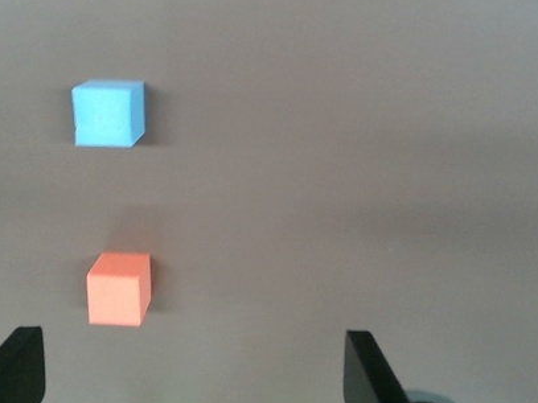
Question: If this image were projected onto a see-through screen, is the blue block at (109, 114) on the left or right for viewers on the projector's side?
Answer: left

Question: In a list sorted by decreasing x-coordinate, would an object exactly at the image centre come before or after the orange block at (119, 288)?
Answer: before

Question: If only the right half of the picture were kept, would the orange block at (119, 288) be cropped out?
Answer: yes

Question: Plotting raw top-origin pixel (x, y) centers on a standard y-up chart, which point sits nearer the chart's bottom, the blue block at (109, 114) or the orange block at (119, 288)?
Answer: the blue block

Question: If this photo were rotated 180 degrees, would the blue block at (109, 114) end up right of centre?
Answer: yes

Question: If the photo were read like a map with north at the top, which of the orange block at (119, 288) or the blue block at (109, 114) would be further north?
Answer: the blue block

